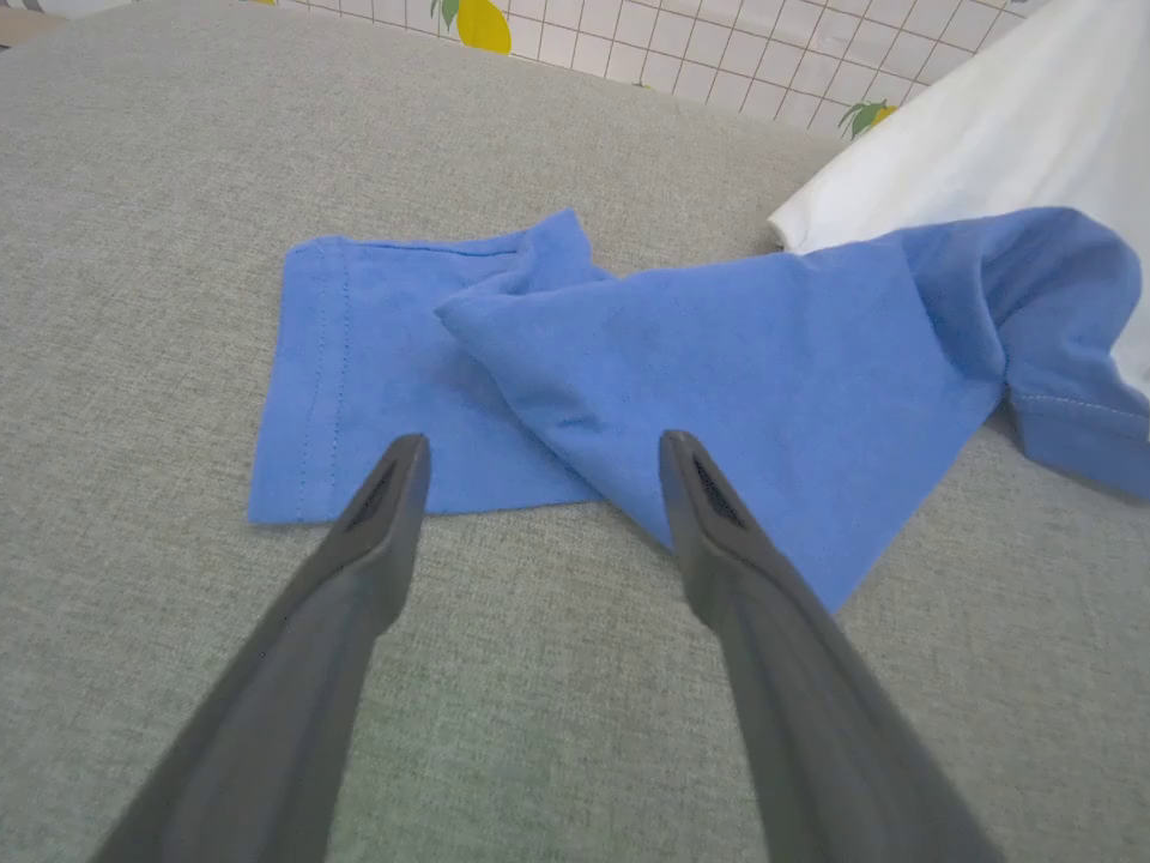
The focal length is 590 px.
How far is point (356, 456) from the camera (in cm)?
15.8
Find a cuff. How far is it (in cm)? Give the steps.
Position in the image: (308, 372)
Edge pixels: (271, 379), (345, 383)
Apparent size = sqrt((345 - 271)^2 + (383 - 379)^2) = 74 px
True size ≈ 2.1 cm
Distance from the camera = focal length * true size / apparent size = 590 * 2.1 / 74 = 16.7 cm
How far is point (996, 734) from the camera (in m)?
0.139
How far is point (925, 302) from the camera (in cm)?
19.8
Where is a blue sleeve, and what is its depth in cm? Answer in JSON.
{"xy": [719, 348], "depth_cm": 17.4}
